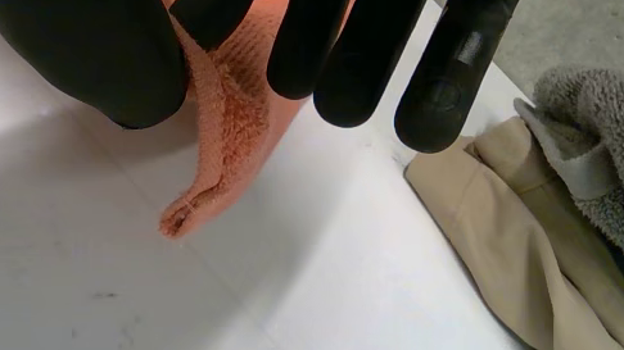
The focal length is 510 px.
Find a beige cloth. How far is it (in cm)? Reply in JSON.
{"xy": [547, 276], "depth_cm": 23.2}
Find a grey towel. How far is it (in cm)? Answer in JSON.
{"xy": [609, 128], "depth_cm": 21.7}
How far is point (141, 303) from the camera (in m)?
0.144
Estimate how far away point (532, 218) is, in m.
0.247
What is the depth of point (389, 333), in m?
0.198
